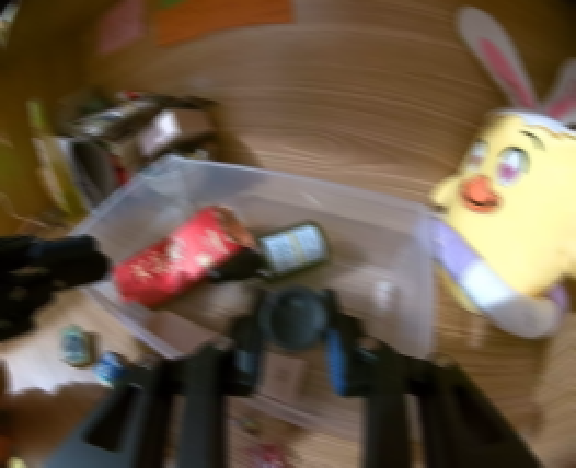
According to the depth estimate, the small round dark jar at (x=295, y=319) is 9.2 cm from the camera.
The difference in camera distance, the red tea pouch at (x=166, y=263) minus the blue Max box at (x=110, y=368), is 6.7 cm.
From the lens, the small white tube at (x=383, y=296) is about 17.8 cm away.
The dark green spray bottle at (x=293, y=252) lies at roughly 18.3 cm from the camera.
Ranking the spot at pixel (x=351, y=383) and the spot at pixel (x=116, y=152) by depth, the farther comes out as the spot at pixel (x=116, y=152).
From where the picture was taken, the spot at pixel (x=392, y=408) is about 4.6 cm away.
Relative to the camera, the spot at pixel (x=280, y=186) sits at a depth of 20.6 cm.
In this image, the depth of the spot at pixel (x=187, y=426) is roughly 4.1 cm.
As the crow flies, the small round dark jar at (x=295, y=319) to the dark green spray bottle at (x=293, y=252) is 9.3 cm.
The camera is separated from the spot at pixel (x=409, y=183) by 26.2 cm.
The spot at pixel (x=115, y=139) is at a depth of 23.5 cm.
